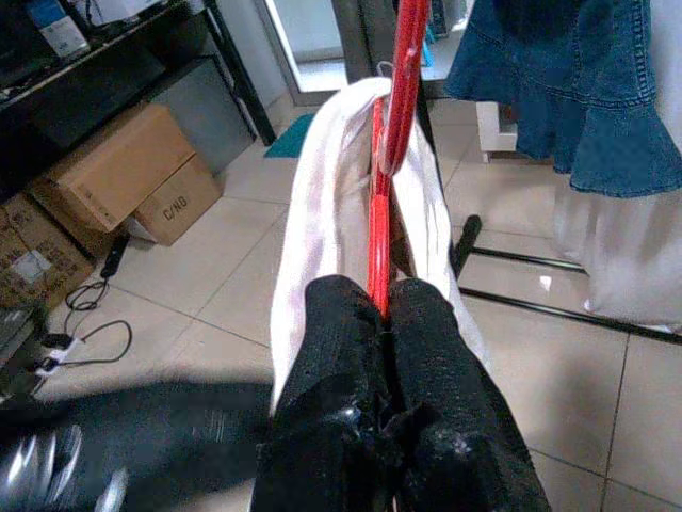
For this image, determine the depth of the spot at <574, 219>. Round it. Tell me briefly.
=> Depth: 92cm.
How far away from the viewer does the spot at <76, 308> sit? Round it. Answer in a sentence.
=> It's about 155cm away.
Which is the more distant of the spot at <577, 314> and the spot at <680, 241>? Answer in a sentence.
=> The spot at <577, 314> is further.
